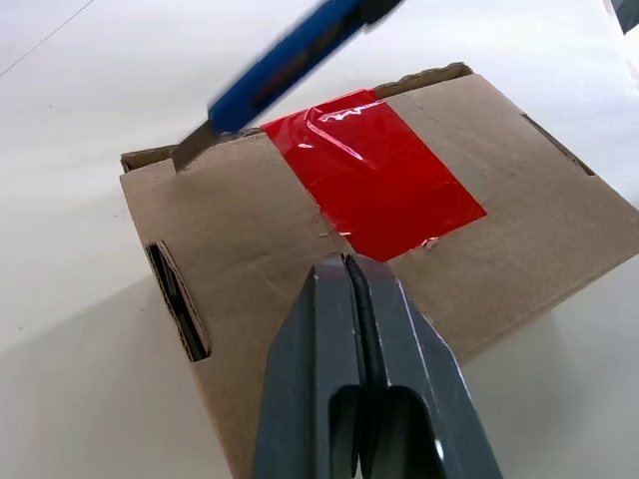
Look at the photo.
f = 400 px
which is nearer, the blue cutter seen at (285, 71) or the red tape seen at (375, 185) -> blue cutter
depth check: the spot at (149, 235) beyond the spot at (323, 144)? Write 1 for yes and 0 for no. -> 0
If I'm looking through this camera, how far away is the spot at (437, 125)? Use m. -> 0.151
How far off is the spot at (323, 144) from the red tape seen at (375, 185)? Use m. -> 0.025
